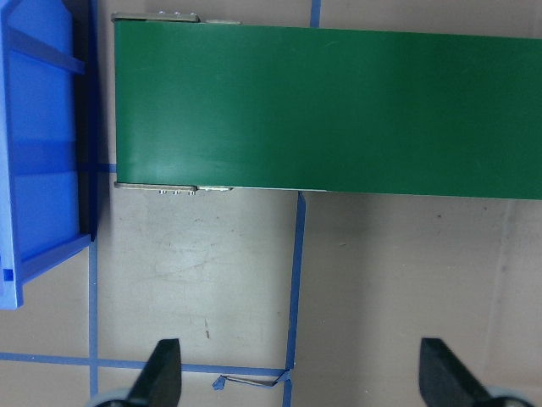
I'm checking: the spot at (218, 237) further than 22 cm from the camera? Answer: Yes.
